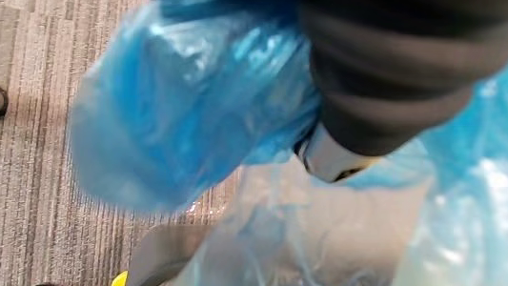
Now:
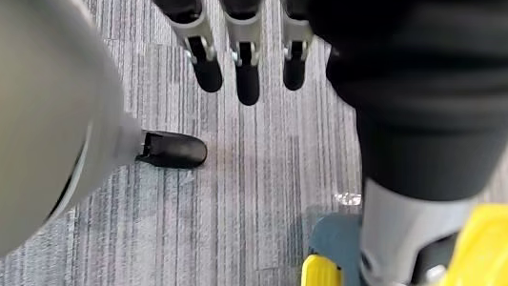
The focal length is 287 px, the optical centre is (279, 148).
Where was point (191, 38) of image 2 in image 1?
moved
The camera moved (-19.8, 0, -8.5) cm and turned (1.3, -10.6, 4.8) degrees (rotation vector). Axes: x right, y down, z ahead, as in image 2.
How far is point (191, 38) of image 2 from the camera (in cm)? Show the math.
In image 1: it moved, so can't triangulate
Estimated depth ≈ 13.9 cm
